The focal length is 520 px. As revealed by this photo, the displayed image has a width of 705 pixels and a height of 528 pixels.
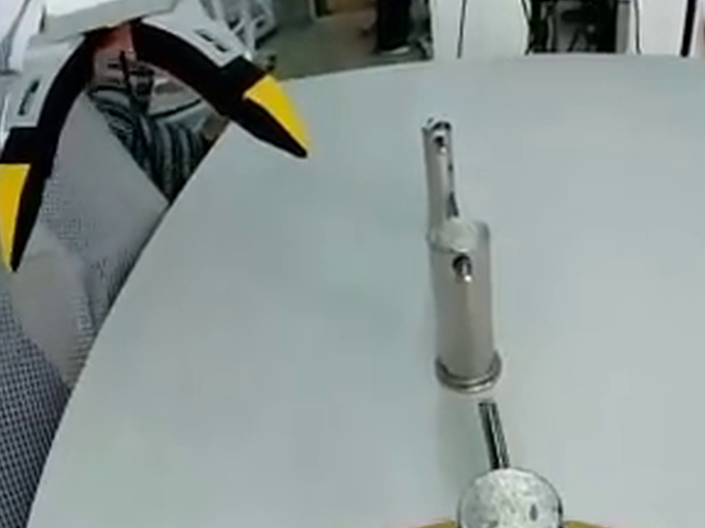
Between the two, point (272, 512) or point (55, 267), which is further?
point (55, 267)

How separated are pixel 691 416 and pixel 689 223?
0.138 meters

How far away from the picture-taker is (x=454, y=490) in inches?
6.15

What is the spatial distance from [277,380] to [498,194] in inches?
6.77

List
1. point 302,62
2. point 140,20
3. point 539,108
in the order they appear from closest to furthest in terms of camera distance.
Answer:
point 140,20 → point 539,108 → point 302,62

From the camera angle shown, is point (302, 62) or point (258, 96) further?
point (302, 62)

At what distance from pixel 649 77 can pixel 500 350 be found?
424 millimetres

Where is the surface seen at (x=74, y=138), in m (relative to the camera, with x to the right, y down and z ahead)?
(-0.208, -0.091, 0.333)

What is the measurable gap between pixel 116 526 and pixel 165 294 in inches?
5.51

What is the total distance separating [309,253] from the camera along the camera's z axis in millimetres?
285

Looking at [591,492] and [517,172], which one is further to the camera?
[517,172]

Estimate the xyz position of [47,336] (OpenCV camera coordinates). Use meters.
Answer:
(-0.190, 0.039, 0.277)

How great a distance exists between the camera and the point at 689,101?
39.4 centimetres

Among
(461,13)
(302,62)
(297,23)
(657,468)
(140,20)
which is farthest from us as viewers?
(297,23)

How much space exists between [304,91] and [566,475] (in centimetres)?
48.6

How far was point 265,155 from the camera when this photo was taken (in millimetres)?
413

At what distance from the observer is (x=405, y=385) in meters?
0.197

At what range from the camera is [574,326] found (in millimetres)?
202

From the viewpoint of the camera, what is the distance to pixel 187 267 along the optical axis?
30.0 centimetres

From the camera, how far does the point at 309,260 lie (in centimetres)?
27.9

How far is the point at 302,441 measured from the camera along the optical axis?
0.186 metres

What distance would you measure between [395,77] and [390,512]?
471mm

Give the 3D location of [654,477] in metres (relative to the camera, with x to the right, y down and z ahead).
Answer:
(0.097, 0.071, 0.139)
